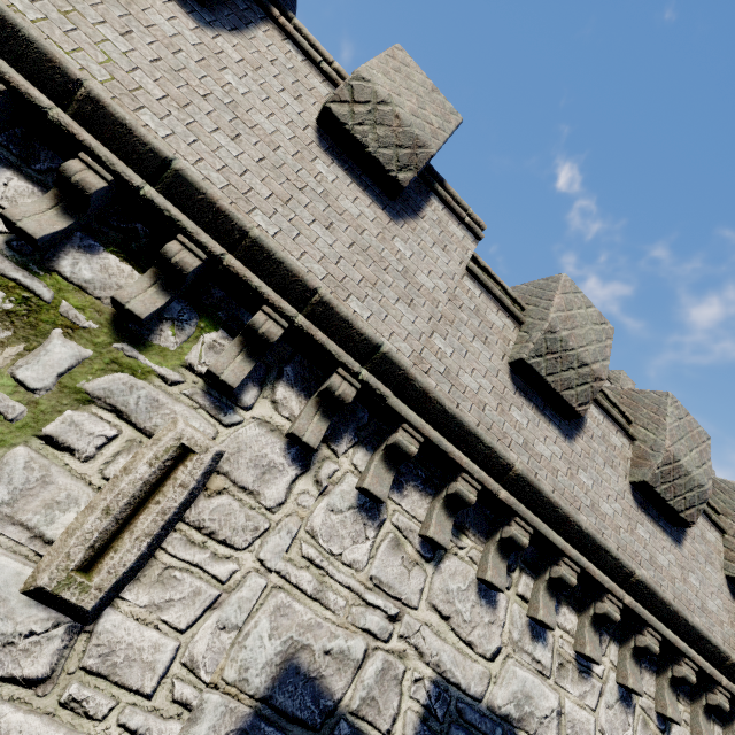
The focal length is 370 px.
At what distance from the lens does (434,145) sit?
4.81 meters

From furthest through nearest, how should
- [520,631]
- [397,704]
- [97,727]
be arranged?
[520,631], [397,704], [97,727]

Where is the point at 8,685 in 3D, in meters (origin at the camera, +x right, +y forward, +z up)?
(-2.40, 2.46, -2.13)

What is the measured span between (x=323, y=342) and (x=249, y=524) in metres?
1.89

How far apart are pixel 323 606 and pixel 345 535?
665 mm

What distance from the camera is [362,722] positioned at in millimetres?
3492

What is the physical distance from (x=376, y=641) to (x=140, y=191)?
4.94 m

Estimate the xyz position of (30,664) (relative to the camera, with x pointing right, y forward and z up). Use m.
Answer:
(-2.32, 2.53, -2.05)

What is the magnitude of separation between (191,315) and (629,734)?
7.97m

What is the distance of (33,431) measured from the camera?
2.87 m

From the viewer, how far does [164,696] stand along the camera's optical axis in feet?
9.28

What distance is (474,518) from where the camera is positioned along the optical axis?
4812mm

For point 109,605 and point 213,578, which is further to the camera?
point 213,578

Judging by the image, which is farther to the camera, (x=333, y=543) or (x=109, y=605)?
(x=333, y=543)

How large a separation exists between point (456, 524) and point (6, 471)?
174 inches

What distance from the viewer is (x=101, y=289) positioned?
3.36 meters

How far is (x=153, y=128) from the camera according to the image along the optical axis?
3.50m

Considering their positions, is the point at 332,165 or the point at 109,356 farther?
the point at 332,165

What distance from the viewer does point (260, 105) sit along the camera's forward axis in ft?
13.9

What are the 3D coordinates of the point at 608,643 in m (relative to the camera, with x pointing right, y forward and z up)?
(3.54, 5.40, -4.06)

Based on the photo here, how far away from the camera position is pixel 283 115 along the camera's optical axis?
435 centimetres

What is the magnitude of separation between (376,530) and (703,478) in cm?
583

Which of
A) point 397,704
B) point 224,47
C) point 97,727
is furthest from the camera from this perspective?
point 224,47
